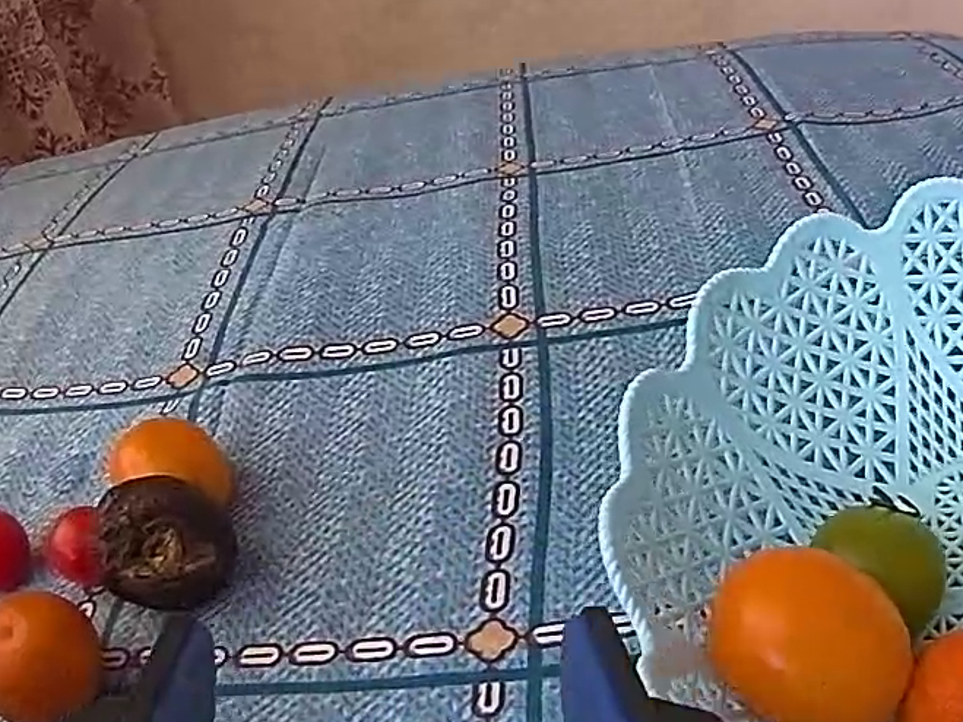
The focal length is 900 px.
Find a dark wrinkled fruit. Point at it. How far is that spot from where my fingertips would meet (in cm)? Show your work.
Where the fingertips would meet: pixel (395, 650), depth ≈ 12.9 cm
Dark wrinkled fruit: pixel (164, 535), depth ≈ 24.3 cm
Ahead = object depth − fingertip depth = 24.3 − 12.9 = 11.4 cm
Right of the fingertips ≈ -6.3 cm
Down from the fingertips ≈ 0.1 cm
Distance = √(ahead² + right² + down²) = √(11.4² + (-6.3)² + 0.1²) = 13.0 cm
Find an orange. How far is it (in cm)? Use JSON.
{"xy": [805, 635], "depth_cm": 15.5}
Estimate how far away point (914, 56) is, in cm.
42.2
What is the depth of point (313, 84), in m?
1.195
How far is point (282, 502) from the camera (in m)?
0.283
